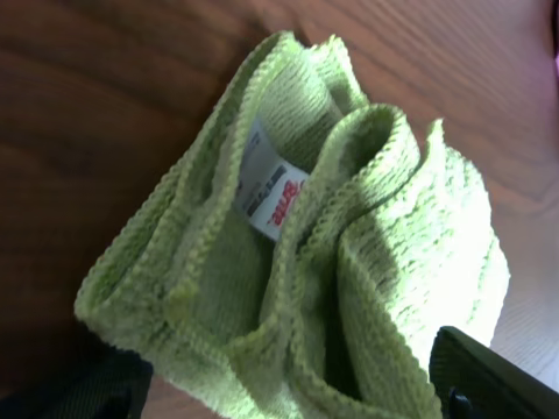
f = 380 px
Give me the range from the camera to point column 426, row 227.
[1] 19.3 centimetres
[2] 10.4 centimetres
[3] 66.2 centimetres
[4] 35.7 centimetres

2

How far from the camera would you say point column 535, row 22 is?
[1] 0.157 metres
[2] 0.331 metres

2

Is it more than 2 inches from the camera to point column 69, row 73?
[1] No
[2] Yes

2

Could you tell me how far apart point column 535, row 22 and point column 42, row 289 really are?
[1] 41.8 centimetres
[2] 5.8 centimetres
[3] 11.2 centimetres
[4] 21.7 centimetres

1

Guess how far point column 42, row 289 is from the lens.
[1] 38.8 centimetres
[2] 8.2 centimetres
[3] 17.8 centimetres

2

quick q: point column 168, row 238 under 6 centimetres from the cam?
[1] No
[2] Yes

1

